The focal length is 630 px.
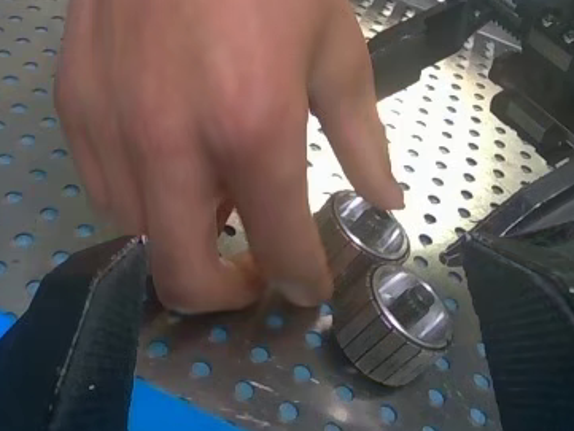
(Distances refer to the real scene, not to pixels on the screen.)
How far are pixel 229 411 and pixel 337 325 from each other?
48 millimetres

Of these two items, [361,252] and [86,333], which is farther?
[361,252]

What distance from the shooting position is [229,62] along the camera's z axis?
0.494ft

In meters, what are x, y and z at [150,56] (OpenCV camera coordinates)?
(-0.035, -0.041, 0.156)

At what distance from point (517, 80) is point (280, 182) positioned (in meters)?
0.114

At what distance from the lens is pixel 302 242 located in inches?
7.10

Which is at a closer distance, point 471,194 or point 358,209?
point 358,209

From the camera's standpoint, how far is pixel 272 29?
0.506ft

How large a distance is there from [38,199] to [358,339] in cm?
11.8

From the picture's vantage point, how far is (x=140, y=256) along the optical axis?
0.102 m

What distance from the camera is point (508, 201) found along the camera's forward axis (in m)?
0.193

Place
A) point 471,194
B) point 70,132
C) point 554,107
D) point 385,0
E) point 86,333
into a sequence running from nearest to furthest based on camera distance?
point 86,333
point 70,132
point 554,107
point 471,194
point 385,0

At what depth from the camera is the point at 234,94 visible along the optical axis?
151 millimetres

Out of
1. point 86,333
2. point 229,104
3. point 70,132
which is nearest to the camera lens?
point 86,333

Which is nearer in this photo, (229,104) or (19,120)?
(229,104)

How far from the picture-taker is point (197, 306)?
0.187 metres

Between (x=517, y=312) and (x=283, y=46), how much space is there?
94 mm

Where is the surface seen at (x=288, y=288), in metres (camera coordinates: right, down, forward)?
(0.000, 0.023, 0.193)

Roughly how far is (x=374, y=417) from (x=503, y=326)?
0.110m

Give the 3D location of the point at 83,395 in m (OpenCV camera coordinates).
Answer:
(-0.023, 0.020, 0.068)

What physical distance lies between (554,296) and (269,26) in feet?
0.333

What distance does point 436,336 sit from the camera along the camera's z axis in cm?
19.6

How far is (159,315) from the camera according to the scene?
0.199m
